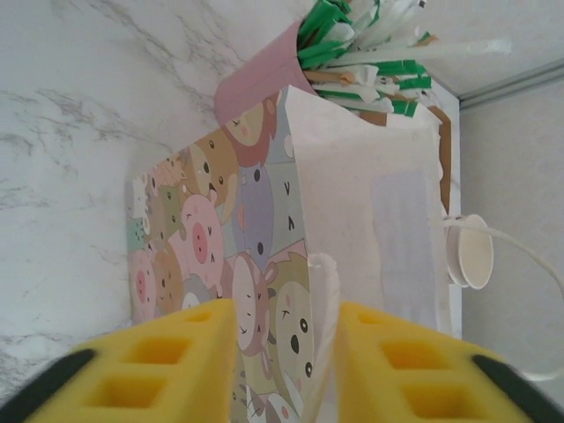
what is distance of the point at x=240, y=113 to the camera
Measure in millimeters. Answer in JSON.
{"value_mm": 393}
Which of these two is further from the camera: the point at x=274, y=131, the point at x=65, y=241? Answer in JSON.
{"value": "point at x=65, y=241"}
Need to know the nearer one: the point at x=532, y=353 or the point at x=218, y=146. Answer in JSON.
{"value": "point at x=218, y=146"}
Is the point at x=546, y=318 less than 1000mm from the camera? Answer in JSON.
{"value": true}
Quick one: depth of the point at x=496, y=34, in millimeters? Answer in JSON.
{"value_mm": 671}
